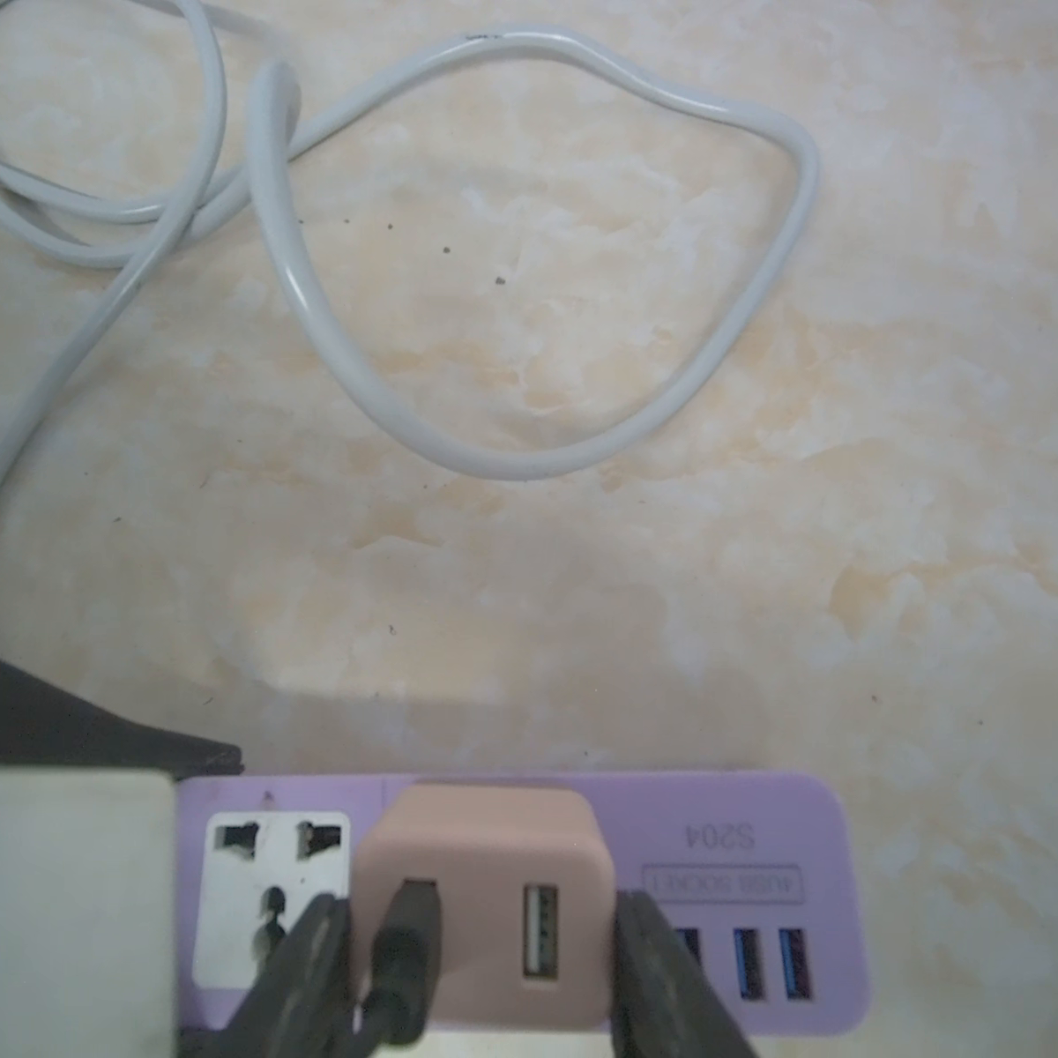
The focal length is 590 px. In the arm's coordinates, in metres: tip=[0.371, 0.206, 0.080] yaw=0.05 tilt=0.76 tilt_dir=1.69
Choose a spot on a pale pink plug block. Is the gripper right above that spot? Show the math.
Pale pink plug block: at (484, 853)
Spot straight below the gripper: (483, 892)
Gap right in the image: about 0.000 m
Gap up in the image: about 0.007 m
Image right, in the arm's axes = (cos(yaw), sin(yaw)) = (cos(0.05), sin(0.05)) = (0.999, 0.050)
Image up, in the arm's axes = (-sin(yaw), cos(yaw)) = (-0.050, 0.999)
Move = gap right * image right + gap up * image up = 0.000 * (0.999, 0.050) + 0.007 * (-0.050, 0.999) = (0.000, 0.007) m
New position = tip + move = (0.371, 0.206) + (0.000, 0.007) = (0.371, 0.213) m
Length of the move = sqrt(0.000^2 + 0.007^2) = 0.007 m
Lined up (within 0.02 m)? 0.007 < 0.02, so yes
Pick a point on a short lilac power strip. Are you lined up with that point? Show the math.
Short lilac power strip: at (741, 879)
Spot straight below the gripper: (483, 892)
Gap right in the image: about 0.050 m
Gap up in the image: about -0.002 m
Image right, in the arm's axes = (cos(yaw), sin(yaw)) = (cos(0.05), sin(0.05)) = (0.999, 0.050)
Image up, in the arm's axes = (-sin(yaw), cos(yaw)) = (-0.050, 0.999)
Move = gap right * image right + gap up * image up = 0.050 * (0.999, 0.050) + (-0.002) * (-0.050, 0.999) = (0.050, 0.001) m
New position = tip + move = (0.371, 0.206) + (0.050, 0.001) = (0.421, 0.207) m
Length of the move = sqrt(0.050^2 + 0.001^2) = 0.050 m
Lined up (within 0.02 m)? 0.050 >= 0.02, so no
